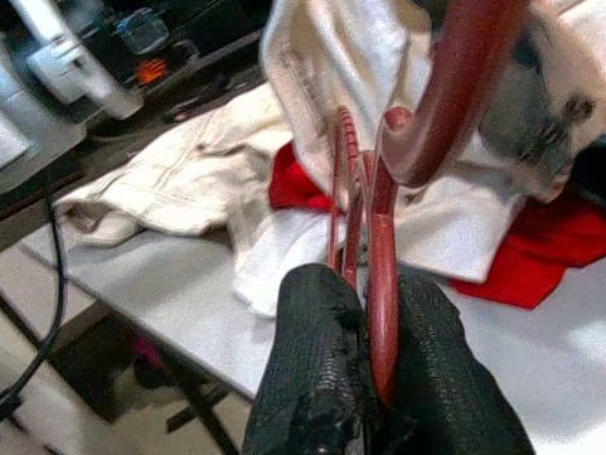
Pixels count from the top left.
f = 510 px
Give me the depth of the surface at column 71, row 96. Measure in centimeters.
Looking through the camera, the surface at column 71, row 96 is about 21.4 cm away.
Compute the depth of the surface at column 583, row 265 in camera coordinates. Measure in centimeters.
The z-distance from the camera to the surface at column 583, row 265 is 23.5 cm.
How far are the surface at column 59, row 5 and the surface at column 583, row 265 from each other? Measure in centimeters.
The 3D distance between the surface at column 59, row 5 and the surface at column 583, row 265 comes to 24.7 cm.
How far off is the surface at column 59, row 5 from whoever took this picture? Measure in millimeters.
The surface at column 59, row 5 is at a depth of 193 mm.
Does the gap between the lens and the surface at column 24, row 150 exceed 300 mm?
No.
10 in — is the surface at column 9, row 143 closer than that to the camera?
Yes.
